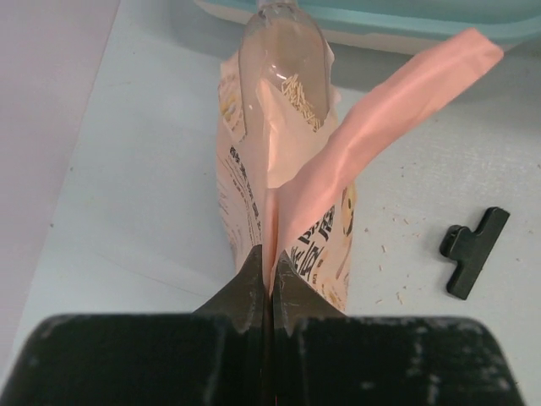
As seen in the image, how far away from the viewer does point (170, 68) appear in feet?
1.538

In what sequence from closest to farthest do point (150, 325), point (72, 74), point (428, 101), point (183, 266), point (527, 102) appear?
1. point (150, 325)
2. point (428, 101)
3. point (527, 102)
4. point (183, 266)
5. point (72, 74)

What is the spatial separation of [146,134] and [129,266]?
0.623 ft

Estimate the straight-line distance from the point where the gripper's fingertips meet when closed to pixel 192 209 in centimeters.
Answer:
31.1

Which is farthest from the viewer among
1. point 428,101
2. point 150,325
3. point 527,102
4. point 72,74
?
point 72,74

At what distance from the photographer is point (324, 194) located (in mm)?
100

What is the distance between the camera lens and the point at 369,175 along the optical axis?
379 mm

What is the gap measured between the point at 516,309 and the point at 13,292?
2.138 feet

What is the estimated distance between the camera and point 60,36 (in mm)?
445

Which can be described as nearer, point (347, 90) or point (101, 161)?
point (347, 90)

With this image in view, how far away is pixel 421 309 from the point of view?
353mm

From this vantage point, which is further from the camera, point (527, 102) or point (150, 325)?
point (527, 102)

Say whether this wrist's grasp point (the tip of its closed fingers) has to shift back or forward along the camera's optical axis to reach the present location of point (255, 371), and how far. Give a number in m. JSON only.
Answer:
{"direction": "back", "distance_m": 0.090}

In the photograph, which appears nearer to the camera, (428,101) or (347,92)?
(428,101)

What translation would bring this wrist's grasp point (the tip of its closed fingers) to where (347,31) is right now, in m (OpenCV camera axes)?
(0.073, -0.186, 0.168)

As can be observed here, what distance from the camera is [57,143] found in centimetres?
48.5

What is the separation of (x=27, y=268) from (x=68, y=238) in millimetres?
76

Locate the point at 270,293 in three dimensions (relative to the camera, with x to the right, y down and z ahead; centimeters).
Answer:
(-0.1, 2.4, 9.1)

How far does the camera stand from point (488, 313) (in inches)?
13.20

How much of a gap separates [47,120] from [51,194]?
0.111 m

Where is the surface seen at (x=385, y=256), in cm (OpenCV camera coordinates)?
(12.5, 5.7, 36.8)

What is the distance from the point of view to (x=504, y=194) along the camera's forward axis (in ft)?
1.114

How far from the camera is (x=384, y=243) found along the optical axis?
1.212 ft

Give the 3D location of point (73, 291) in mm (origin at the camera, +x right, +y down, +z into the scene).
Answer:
(-299, 128, 488)

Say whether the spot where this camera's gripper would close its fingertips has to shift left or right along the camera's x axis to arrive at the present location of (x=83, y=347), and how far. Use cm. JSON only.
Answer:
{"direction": "left", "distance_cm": 1.7}

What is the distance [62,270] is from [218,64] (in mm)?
383

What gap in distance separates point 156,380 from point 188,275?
0.424 meters
